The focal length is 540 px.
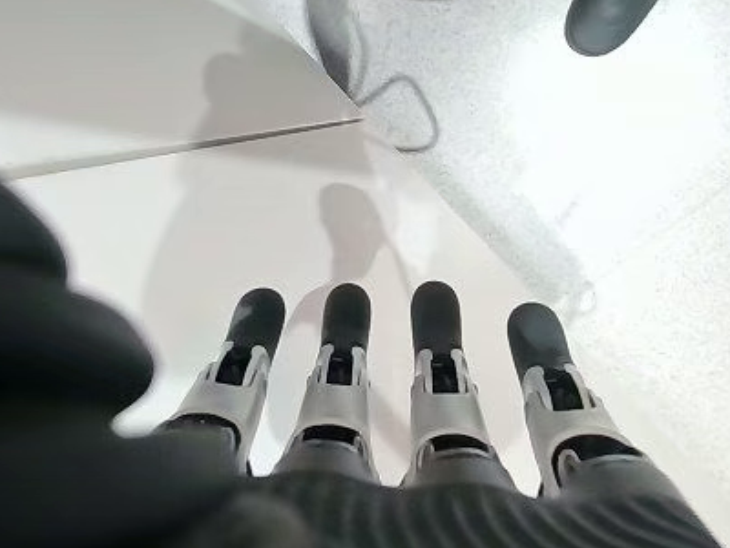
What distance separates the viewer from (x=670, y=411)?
621 mm

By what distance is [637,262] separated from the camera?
579 millimetres

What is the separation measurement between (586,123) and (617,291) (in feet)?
0.590

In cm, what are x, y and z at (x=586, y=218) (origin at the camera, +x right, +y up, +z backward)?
(23.0, 5.7, -57.5)

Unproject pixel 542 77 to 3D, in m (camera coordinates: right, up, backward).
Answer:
(0.171, 0.188, -0.543)

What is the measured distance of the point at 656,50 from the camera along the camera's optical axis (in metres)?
0.519

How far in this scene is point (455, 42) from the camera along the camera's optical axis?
1.792 ft

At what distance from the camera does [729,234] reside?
0.555m

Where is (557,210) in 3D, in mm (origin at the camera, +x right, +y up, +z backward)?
(200, 65, -577)

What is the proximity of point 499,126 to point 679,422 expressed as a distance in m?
0.394

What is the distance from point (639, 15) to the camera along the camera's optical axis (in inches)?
19.52

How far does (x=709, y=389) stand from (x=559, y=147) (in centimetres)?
31.9

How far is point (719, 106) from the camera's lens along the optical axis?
0.523 m

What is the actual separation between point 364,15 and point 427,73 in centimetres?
8.4

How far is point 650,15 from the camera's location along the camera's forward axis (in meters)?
0.512

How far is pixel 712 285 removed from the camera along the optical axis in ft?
1.876

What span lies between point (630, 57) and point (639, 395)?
359 millimetres
